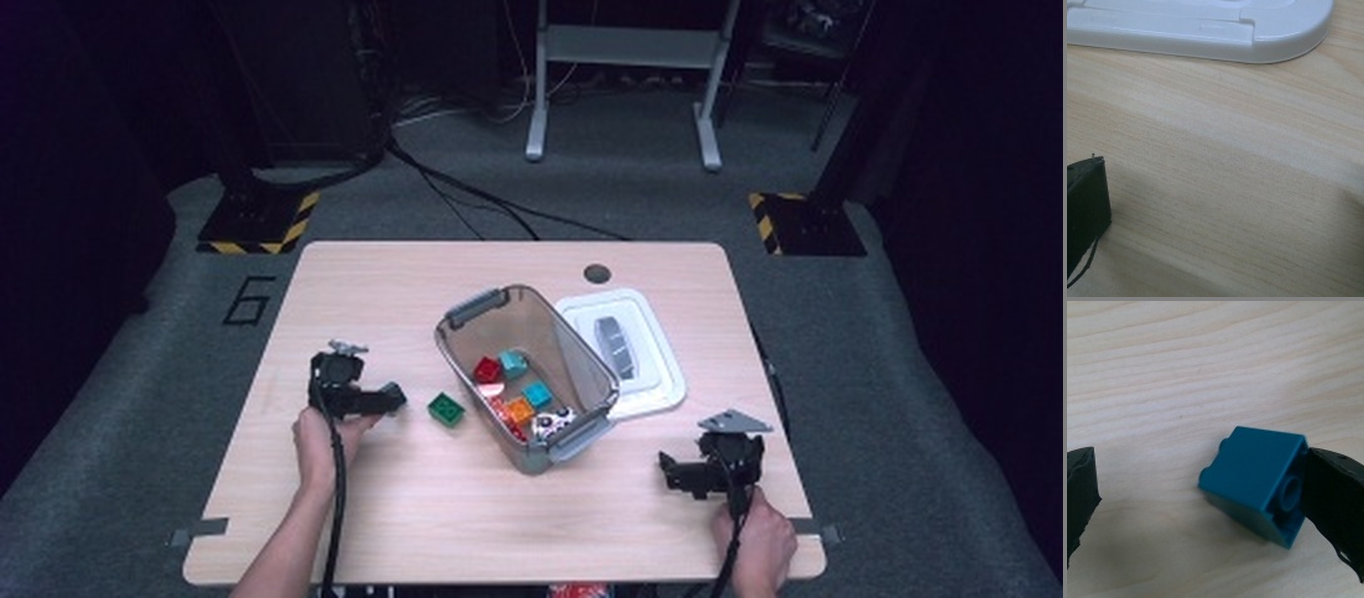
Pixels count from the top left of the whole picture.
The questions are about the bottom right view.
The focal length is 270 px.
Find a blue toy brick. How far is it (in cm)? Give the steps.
Pixel: (1254, 481)
Endpoints: (1217, 453), (1300, 495)
Apparent size = √((1300 − 1217)² + (495 − 453)²) = 93 px
True size ≈ 3.1 cm
Distance = focal length × true size / apparent size = 270 × 3.1 / 93 = 9.0 cm
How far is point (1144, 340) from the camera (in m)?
0.142
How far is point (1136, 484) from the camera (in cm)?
11.7
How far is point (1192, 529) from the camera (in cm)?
11.2
